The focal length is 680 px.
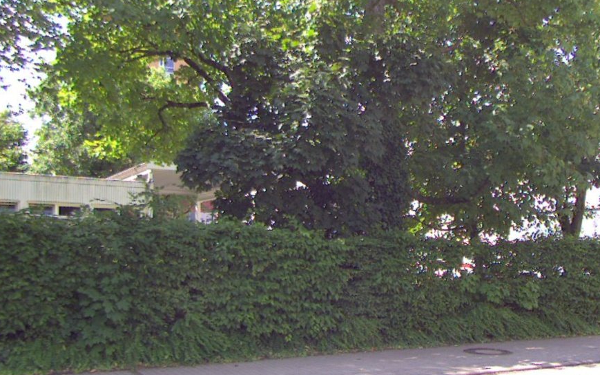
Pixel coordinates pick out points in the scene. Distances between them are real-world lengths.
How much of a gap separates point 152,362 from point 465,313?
594 cm

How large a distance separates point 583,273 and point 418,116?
184 inches

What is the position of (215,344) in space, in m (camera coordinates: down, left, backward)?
(2.21, 1.24, -9.82)

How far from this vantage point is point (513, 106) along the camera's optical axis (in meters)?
12.0

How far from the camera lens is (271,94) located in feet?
40.3

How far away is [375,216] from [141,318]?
6105 mm

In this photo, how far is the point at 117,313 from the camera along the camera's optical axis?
915cm

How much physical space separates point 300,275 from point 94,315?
10.4ft

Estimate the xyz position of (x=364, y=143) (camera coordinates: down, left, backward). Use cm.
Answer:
(-67, -104, -1112)

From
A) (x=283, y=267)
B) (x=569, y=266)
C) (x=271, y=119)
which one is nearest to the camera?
(x=283, y=267)

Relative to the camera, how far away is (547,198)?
40.0ft

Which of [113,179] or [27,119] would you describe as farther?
[27,119]

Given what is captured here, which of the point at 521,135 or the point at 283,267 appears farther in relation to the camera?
the point at 521,135

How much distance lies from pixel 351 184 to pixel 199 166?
8.80 ft

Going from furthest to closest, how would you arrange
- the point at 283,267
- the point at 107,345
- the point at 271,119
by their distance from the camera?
the point at 271,119
the point at 283,267
the point at 107,345

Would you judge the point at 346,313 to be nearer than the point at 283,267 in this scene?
No

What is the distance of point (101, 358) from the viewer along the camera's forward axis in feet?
29.5

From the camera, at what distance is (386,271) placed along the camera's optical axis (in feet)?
37.4

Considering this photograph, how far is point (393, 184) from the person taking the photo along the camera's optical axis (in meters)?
14.1

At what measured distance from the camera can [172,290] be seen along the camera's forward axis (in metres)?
9.65

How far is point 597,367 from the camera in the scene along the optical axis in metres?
9.20

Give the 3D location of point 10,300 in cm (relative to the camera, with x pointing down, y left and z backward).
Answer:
(138, 367, -856)

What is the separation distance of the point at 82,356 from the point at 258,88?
5387 millimetres
